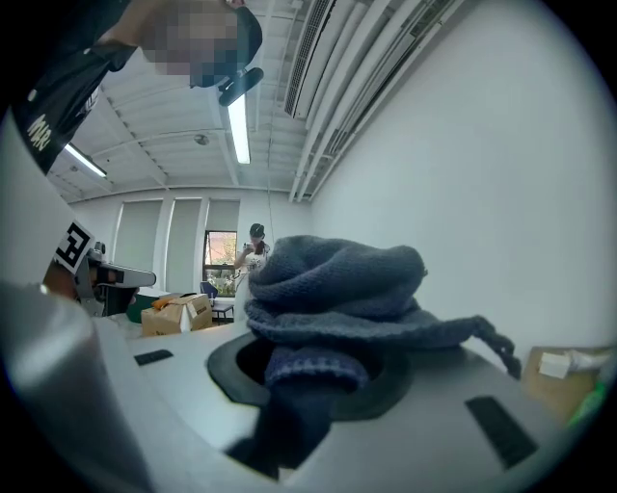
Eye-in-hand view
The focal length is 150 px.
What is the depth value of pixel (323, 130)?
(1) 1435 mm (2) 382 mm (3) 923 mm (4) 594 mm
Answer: (1) 1435 mm
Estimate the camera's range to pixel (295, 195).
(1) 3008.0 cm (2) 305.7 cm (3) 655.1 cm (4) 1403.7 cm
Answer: (2) 305.7 cm
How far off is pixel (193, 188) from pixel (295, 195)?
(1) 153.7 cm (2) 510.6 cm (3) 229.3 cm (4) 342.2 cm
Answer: (3) 229.3 cm
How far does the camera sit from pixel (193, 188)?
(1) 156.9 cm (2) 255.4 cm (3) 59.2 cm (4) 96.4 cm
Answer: (2) 255.4 cm
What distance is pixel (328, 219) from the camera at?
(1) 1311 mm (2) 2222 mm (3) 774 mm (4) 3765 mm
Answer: (2) 2222 mm
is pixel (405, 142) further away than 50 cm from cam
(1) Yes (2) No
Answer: (1) Yes
